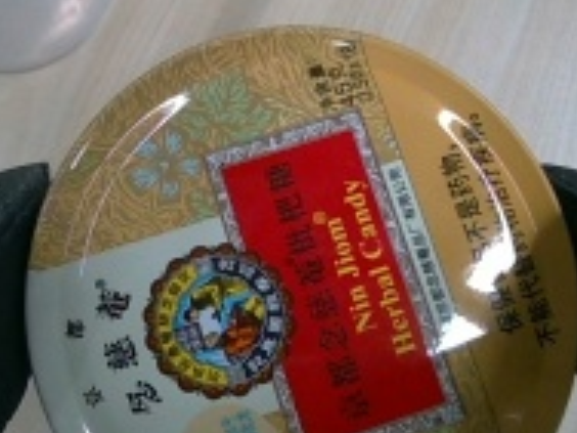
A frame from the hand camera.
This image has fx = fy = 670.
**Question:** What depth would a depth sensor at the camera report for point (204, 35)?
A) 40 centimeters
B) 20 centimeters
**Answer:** B

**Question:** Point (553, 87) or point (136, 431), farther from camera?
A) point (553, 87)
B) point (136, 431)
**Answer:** A

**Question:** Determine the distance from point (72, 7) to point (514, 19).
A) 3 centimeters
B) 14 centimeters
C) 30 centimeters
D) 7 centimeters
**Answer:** B

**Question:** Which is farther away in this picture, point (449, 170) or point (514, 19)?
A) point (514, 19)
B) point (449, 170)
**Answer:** A

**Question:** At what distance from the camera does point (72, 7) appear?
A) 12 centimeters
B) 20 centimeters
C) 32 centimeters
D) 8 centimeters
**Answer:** B

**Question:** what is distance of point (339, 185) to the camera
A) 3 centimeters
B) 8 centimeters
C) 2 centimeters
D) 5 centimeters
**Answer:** B

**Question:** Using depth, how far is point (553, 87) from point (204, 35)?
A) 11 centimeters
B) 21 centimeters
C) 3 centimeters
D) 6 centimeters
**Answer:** A

